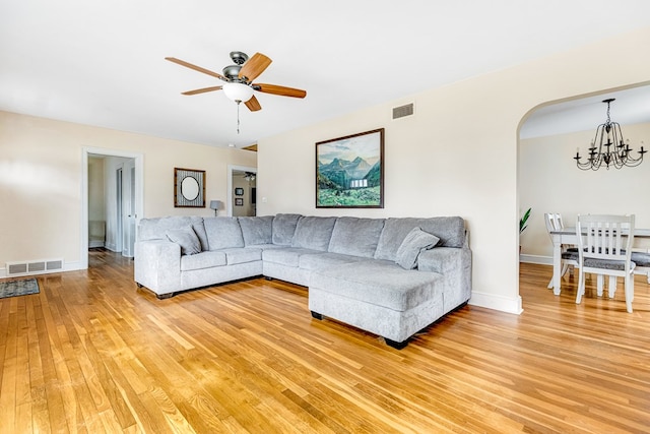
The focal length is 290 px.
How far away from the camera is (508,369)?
1.92 metres

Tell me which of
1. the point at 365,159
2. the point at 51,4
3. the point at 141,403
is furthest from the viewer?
the point at 365,159

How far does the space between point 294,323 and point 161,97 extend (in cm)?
328

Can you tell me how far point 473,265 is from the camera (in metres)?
3.29

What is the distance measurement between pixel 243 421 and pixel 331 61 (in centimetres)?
295

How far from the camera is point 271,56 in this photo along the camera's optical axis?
2771mm

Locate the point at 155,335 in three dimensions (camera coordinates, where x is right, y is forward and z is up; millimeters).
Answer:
(-1381, 2408, -970)

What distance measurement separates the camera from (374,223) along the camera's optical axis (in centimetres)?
383

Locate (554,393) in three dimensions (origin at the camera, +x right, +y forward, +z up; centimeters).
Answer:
(129, 166, -99)

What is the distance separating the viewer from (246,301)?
10.9 feet

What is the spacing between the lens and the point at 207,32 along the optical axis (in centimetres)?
240

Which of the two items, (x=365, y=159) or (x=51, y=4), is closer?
(x=51, y=4)

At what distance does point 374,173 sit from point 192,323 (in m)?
2.88

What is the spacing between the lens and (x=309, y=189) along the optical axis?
17.0 feet

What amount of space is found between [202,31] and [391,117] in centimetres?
245

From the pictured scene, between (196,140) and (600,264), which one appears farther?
(196,140)

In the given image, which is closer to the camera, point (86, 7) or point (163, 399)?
point (163, 399)

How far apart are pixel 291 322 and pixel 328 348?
60 centimetres

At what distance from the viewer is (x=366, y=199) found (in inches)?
169

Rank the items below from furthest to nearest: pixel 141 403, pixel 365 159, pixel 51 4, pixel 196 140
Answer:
pixel 196 140
pixel 365 159
pixel 51 4
pixel 141 403

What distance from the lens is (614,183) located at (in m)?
4.93

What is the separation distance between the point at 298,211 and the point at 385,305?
341 cm

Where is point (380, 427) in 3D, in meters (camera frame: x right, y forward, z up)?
(0.26, 1.41, -1.00)
